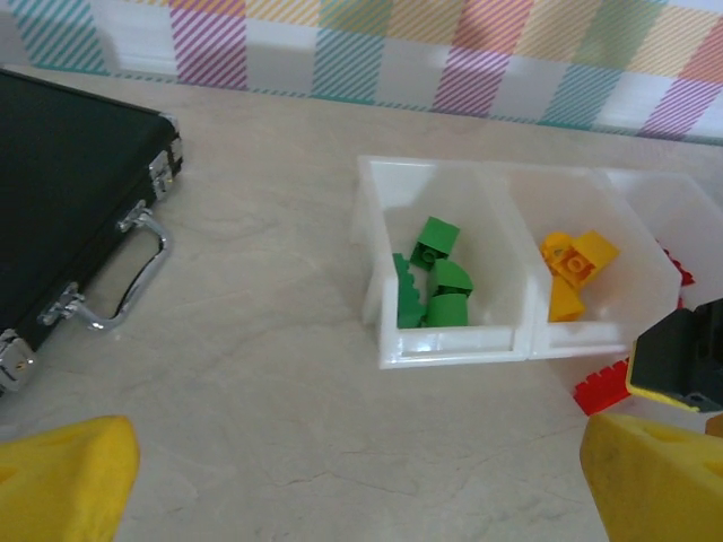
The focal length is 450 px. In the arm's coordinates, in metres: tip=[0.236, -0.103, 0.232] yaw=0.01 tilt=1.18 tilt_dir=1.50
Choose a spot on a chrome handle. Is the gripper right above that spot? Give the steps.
Chrome handle: pixel (71, 305)
Where the gripper would land: below the image
Gap right in the image ≈ -0.166 m
Gap up in the image ≈ 0.152 m
Image right, in the arm's axes = (cos(yaw), sin(yaw)) = (cos(0.01), sin(0.01)) = (1.000, 0.010)
Image up, in the arm's axes = (-sin(yaw), cos(yaw)) = (-0.010, 1.000)
Move = gap right × image right + gap up × image up = -0.166 × (1.000, 0.010) + 0.152 × (-0.010, 1.000) = (-0.168, 0.150) m
New position = tip + move = (0.236, -0.103) + (-0.168, 0.150) = (0.068, 0.047) m
Length of the move = √((-0.168)² + 0.150²) = 0.225 m
Lined up (within 0.02 m)? 0.225 ≥ 0.02, so no
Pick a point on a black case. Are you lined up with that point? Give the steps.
Black case: pixel (88, 160)
Where the gripper would land: below the image
Gap right in the image ≈ -0.188 m
Gap up in the image ≈ 0.265 m
Image right, in the arm's axes = (cos(yaw), sin(yaw)) = (cos(0.01), sin(0.01)) = (1.000, 0.010)
Image up, in the arm's axes = (-sin(yaw), cos(yaw)) = (-0.010, 1.000)
Move = gap right × image right + gap up × image up = -0.188 × (1.000, 0.010) + 0.265 × (-0.010, 1.000) = (-0.191, 0.263) m
New position = tip + move = (0.236, -0.103) + (-0.191, 0.263) = (0.045, 0.160) m
Length of the move = √((-0.191)² + 0.263²) = 0.325 m
Lined up (within 0.02 m)? 0.325 ≥ 0.02, so no
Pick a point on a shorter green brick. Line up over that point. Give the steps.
Shorter green brick: pixel (435, 242)
Where the gripper would land: below the image
Gap right in the image ≈ 0.107 m
Gap up in the image ≈ 0.251 m
Image right, in the arm's axes = (cos(yaw), sin(yaw)) = (cos(0.01), sin(0.01)) = (1.000, 0.010)
Image up, in the arm's axes = (-sin(yaw), cos(yaw)) = (-0.010, 1.000)
Move = gap right × image right + gap up × image up = 0.107 × (1.000, 0.010) + 0.251 × (-0.010, 1.000) = (0.104, 0.252) m
New position = tip + move = (0.236, -0.103) + (0.104, 0.252) = (0.340, 0.149) m
Length of the move = √(0.104² + 0.252²) = 0.273 m
Lined up to begin with (within 0.02 m)? 0.273 ≥ 0.02, so no
